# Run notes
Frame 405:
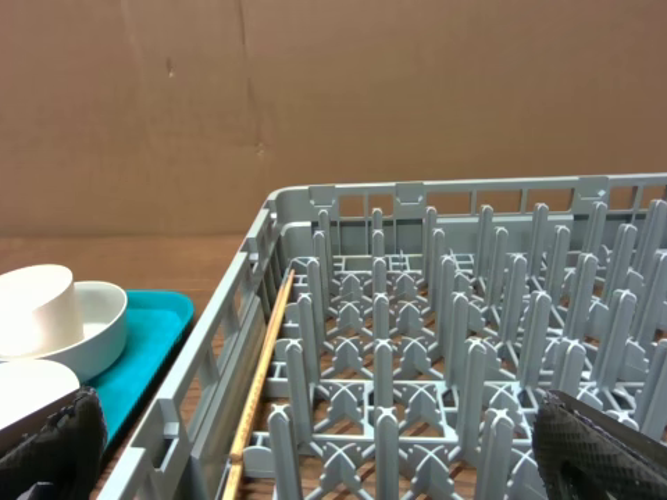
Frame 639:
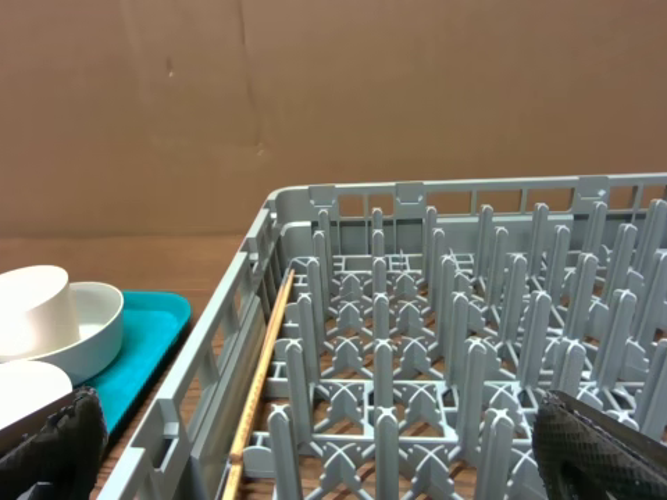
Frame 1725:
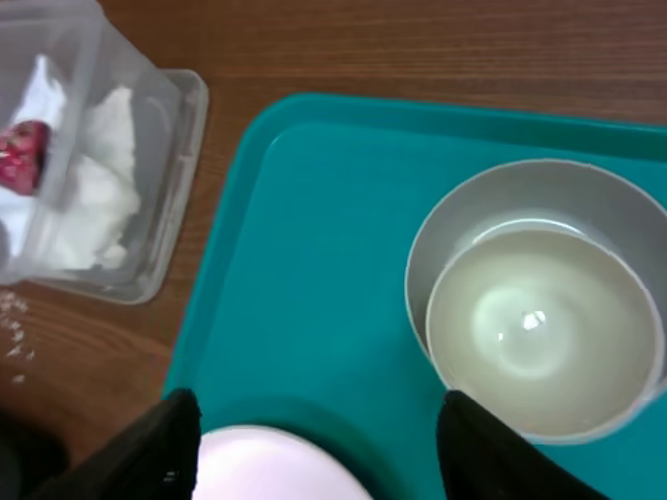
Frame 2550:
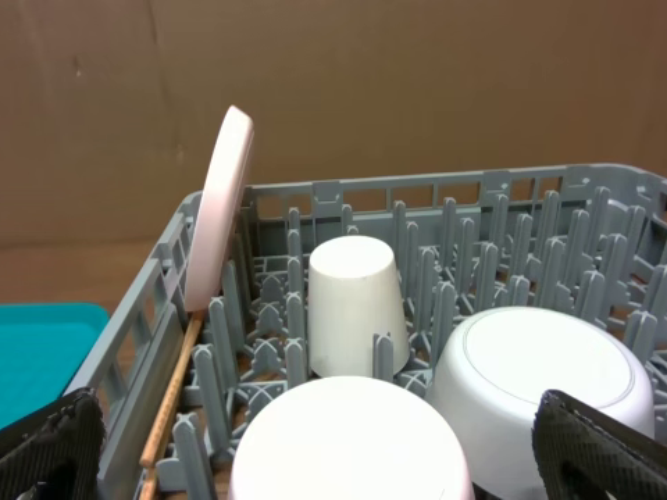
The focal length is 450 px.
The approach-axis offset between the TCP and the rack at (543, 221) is 363 mm.
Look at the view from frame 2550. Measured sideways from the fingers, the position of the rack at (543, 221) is 232 mm to the right.
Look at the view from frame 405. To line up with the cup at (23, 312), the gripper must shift left.
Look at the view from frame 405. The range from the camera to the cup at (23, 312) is 328 mm.
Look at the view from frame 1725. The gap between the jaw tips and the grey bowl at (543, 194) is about 181 mm.
